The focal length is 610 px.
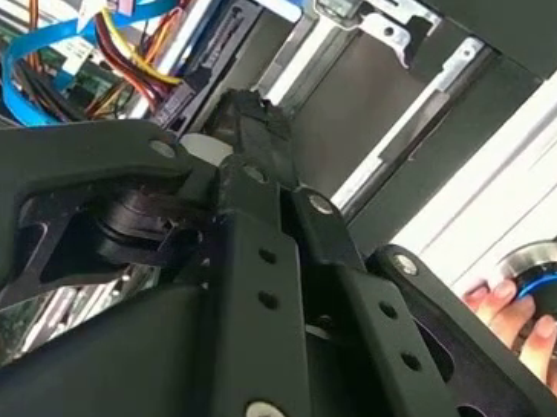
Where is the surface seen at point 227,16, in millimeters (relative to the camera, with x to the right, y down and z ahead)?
(-18, -66, 205)

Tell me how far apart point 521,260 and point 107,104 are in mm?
324

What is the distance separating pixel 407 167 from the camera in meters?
0.217

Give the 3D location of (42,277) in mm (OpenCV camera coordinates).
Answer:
(-40, 12, 100)

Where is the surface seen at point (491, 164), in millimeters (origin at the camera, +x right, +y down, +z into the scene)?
(144, -31, 431)

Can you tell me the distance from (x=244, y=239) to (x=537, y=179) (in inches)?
15.53

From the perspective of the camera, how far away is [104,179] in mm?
97

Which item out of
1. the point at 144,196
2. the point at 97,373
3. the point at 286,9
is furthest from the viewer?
the point at 286,9

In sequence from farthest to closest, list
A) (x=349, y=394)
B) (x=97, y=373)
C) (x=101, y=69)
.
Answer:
1. (x=101, y=69)
2. (x=349, y=394)
3. (x=97, y=373)

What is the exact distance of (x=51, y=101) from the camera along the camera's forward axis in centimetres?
29.9

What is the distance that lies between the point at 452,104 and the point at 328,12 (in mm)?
51

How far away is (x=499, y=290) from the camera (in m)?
0.465

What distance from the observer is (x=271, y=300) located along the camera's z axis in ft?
0.279

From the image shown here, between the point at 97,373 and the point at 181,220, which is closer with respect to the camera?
the point at 97,373

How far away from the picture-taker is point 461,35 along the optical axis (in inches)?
7.66

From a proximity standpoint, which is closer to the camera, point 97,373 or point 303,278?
point 97,373

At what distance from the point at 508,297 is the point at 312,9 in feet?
1.076

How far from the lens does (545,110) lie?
410 millimetres

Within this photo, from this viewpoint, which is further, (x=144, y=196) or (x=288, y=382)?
(x=144, y=196)

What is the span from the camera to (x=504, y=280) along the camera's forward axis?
470mm

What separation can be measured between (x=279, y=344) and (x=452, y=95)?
0.495ft

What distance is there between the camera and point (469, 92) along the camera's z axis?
0.202m
